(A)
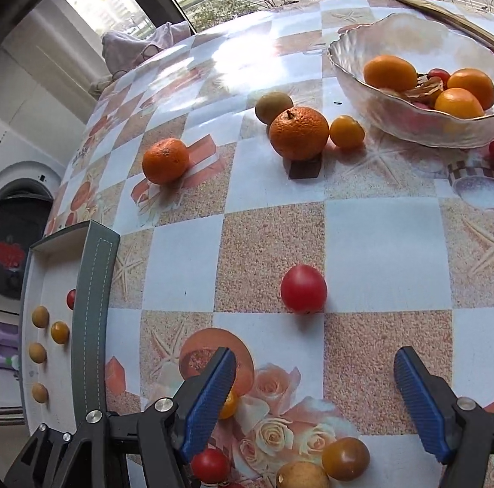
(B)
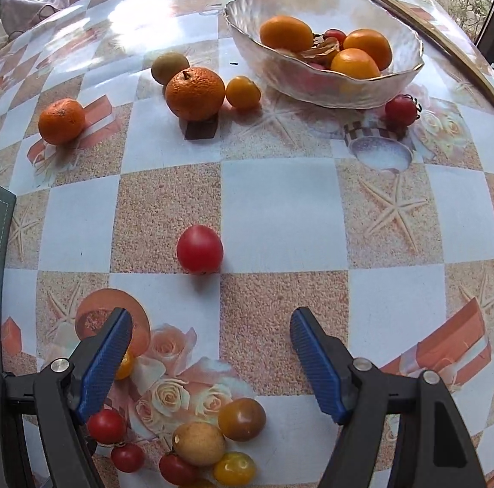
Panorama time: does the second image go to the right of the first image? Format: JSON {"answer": "yes"}
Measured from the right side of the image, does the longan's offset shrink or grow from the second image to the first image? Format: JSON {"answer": "shrink"}
